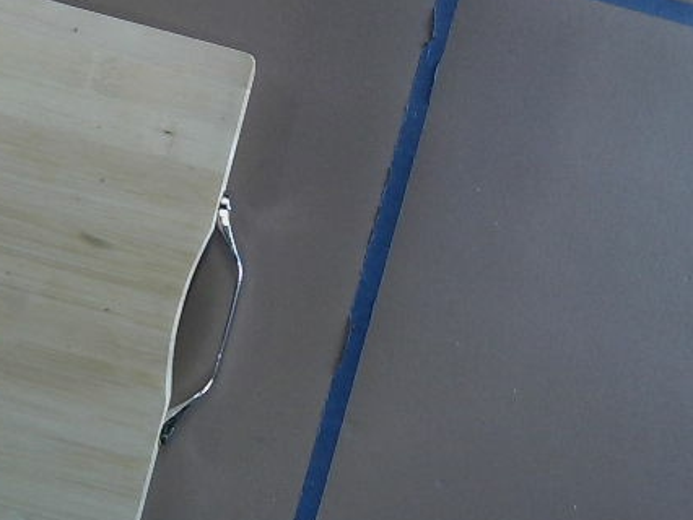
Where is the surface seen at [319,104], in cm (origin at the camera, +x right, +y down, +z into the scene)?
(-1.3, -7.3, 35.1)

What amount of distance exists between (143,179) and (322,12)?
0.377ft

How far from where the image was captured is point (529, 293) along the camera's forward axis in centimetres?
36.7

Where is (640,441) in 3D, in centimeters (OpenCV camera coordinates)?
(14.0, 8.6, 37.7)

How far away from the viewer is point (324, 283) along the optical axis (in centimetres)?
35.7

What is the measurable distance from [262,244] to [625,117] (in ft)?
0.600

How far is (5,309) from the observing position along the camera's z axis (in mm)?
333

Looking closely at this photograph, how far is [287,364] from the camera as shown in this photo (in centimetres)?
35.8

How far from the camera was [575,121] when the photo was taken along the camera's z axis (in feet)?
1.193

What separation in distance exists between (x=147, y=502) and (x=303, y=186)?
0.167m

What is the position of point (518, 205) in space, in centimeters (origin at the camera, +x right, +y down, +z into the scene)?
(8.1, -2.6, 36.4)

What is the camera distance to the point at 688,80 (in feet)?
1.205

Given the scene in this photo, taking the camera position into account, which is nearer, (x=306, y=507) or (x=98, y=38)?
(x=98, y=38)

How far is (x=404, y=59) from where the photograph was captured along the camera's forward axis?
0.354 meters

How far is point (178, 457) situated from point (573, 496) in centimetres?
18.9

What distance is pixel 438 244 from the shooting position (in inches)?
14.23

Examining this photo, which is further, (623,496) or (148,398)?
(623,496)

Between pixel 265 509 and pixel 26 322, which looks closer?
pixel 26 322

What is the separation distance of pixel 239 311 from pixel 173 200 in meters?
0.061

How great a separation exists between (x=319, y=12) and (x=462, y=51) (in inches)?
2.77

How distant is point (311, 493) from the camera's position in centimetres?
36.3
